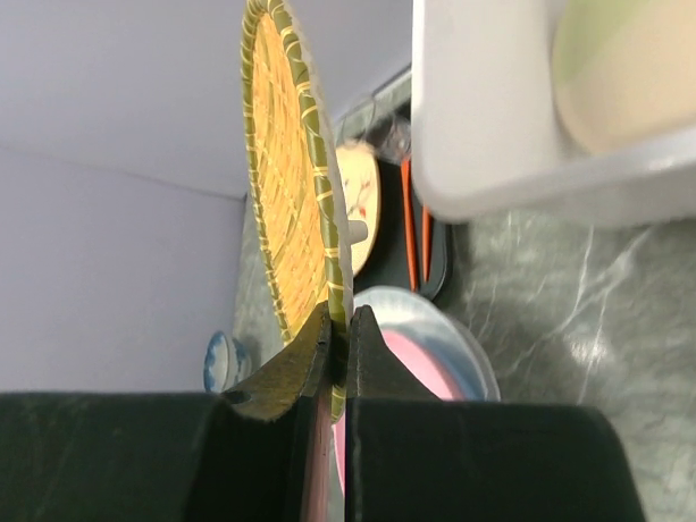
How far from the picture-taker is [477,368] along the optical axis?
1.030 ft

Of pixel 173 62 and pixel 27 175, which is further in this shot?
pixel 27 175

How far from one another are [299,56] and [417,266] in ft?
1.232

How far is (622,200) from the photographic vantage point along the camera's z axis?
22.2 cm

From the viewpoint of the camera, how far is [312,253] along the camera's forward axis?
0.667 feet

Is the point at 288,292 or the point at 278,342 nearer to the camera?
the point at 288,292

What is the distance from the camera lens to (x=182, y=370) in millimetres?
861

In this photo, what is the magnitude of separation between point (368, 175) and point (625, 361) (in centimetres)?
35.4

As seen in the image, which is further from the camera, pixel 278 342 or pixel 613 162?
pixel 278 342

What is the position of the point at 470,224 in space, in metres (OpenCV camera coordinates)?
(0.120, -0.036, 0.432)

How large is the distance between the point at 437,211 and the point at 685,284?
178 mm

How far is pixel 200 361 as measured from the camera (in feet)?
2.898

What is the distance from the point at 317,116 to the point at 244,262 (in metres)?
0.815

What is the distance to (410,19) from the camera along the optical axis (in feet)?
1.601

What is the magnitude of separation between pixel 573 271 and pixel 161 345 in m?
0.749

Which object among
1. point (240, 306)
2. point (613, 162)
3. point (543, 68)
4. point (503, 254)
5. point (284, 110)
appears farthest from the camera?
point (240, 306)

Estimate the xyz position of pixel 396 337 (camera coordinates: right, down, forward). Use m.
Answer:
(0.037, 0.059, 0.341)

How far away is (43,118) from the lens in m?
0.690

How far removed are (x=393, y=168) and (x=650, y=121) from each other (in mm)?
302

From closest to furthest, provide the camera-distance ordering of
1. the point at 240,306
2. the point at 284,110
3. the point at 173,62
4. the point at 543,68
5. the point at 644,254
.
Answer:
1. the point at 284,110
2. the point at 644,254
3. the point at 543,68
4. the point at 173,62
5. the point at 240,306

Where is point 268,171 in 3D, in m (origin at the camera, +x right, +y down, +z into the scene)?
(-0.043, -0.049, 0.244)

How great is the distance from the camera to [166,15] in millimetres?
487

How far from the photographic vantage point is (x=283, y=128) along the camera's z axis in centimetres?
20.5
